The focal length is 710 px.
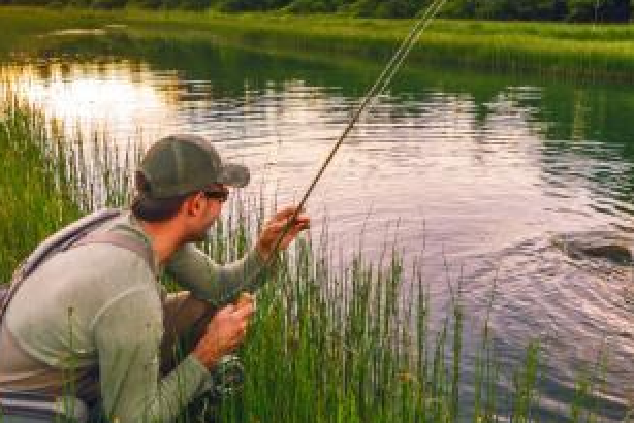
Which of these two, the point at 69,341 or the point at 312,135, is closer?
the point at 69,341

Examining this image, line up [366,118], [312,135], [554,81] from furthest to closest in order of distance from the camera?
[554,81] > [366,118] > [312,135]

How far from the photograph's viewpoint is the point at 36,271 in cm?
276

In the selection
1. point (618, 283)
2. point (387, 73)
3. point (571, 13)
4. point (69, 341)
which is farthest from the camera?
point (571, 13)

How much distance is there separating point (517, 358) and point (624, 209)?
17.0ft

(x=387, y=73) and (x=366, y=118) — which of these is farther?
(x=366, y=118)

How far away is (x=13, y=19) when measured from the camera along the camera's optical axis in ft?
182

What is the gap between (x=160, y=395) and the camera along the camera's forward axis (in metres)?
2.80

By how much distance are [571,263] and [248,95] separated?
1548 cm

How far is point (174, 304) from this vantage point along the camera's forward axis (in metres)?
3.98

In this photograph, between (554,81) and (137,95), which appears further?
(554,81)

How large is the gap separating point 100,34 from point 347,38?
78.6ft

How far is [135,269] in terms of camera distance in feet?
8.79

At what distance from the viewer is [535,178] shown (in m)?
11.9

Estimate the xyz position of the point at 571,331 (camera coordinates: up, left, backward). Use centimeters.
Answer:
(-105, -223, -608)

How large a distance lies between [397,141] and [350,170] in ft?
9.90

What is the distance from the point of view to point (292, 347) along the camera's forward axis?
15.0ft

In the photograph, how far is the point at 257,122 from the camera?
17030 mm

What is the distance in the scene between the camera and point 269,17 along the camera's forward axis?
7478 centimetres

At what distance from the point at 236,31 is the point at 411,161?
4724 cm

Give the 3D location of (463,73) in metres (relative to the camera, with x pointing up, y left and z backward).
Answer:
(5.90, -6.26, -29.43)

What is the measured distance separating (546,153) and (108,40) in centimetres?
4131

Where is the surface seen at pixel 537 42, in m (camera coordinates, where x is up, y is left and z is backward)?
(8.09, -10.55, -32.50)
